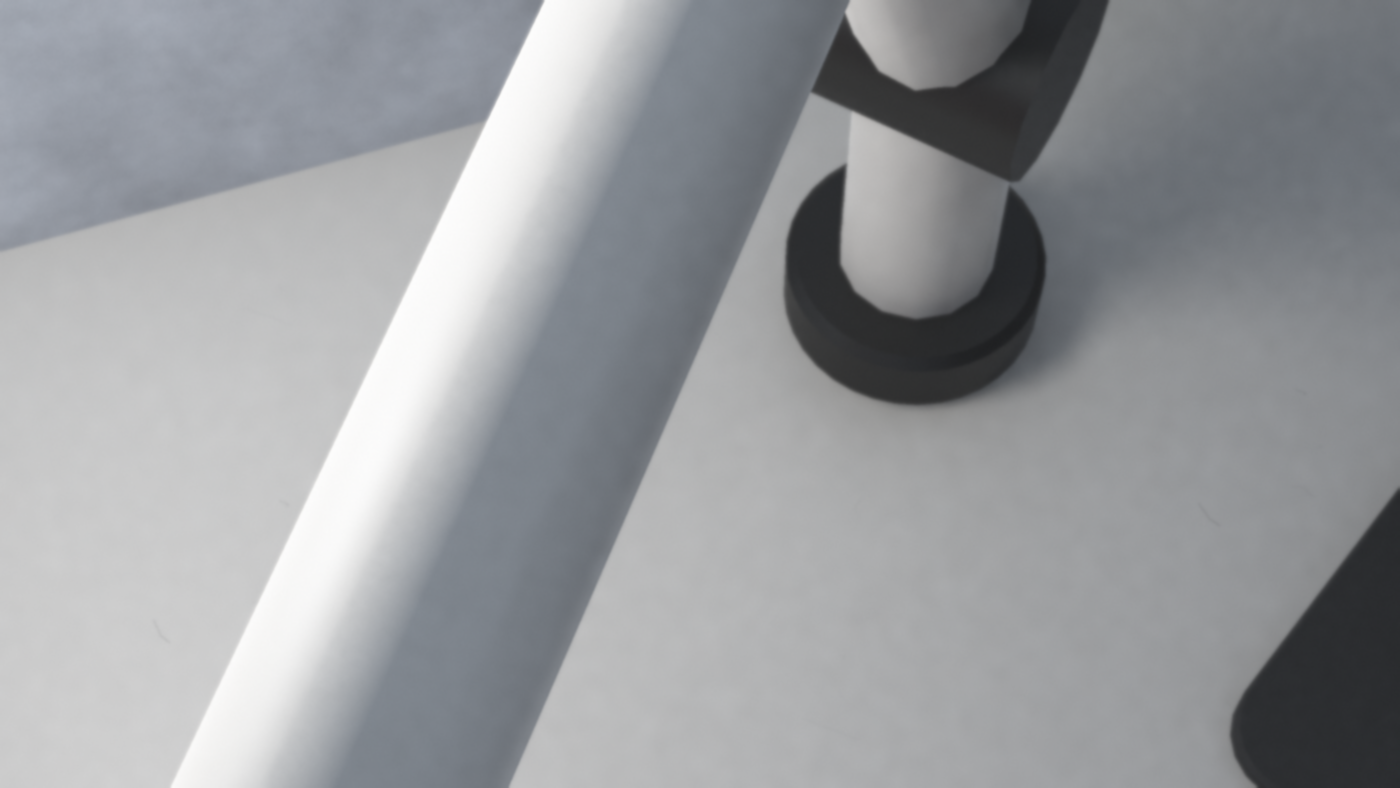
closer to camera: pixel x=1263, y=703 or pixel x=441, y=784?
Pixel x=441, y=784 is closer.
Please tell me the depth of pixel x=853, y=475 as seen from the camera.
It's 89.0 cm away.
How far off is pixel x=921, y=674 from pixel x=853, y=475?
~8.4 cm
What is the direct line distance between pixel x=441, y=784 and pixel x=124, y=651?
46.4 cm or so.
